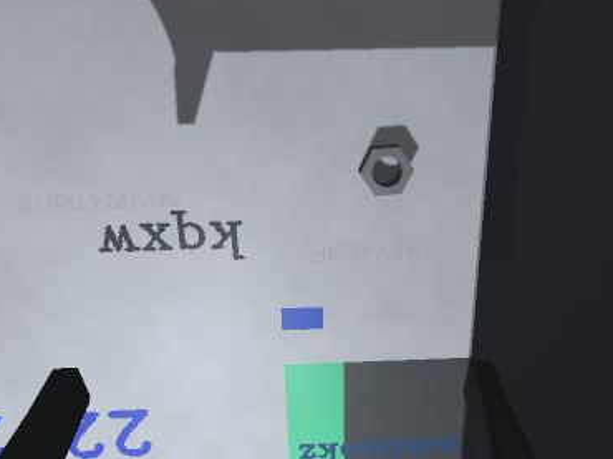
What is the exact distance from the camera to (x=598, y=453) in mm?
1249

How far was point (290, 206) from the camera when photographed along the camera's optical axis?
0.22m

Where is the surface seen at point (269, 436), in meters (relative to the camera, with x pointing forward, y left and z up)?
(0.256, 0.019, -0.106)

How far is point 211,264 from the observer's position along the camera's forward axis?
0.23m

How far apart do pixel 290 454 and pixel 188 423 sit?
0.181ft

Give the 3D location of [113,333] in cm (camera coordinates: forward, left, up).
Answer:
(23.9, 8.9, -4.9)

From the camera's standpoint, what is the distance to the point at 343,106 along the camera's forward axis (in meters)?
0.21

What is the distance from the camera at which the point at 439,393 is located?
0.815ft

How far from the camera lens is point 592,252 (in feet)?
3.57

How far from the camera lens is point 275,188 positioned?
0.716 feet

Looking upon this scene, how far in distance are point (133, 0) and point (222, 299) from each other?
0.13 metres

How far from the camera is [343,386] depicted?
0.25m
